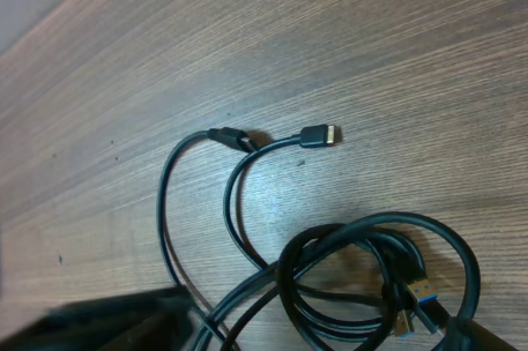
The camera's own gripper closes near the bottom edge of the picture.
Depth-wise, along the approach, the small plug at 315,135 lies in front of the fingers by 7.3 in.
